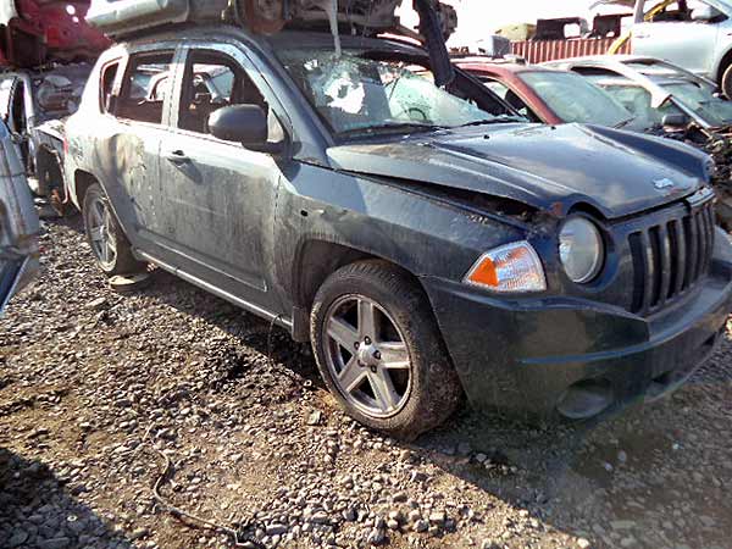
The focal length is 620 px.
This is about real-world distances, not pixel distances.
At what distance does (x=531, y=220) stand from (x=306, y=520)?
142cm

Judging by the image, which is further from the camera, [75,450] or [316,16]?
[316,16]

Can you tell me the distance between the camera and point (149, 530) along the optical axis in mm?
2367

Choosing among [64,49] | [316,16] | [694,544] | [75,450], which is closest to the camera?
[694,544]

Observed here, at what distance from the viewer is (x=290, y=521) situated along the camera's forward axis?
2385 millimetres

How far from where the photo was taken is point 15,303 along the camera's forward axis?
4.65 m

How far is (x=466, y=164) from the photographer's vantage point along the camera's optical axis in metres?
2.56

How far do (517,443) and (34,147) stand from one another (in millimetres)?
6256

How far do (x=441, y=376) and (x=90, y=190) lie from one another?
358 centimetres

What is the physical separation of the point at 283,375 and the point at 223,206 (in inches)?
38.5

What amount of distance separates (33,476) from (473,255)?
2092mm

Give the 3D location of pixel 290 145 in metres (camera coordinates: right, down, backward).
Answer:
(-0.36, -0.62, -2.97)

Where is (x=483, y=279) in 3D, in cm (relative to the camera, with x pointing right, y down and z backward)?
(43, 2, -228)

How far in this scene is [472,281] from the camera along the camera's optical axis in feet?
7.55

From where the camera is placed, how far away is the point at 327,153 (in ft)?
9.32

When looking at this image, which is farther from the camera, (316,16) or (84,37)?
(84,37)

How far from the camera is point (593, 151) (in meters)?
2.91

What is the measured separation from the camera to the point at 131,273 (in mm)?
4891

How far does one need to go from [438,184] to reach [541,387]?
2.85 ft

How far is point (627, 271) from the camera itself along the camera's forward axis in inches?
93.0

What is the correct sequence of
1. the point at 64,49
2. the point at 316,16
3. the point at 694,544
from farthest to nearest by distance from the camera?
the point at 64,49 → the point at 316,16 → the point at 694,544

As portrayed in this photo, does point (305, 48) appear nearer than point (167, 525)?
No

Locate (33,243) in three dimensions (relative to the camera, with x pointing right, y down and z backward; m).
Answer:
(-1.46, -0.14, -2.72)
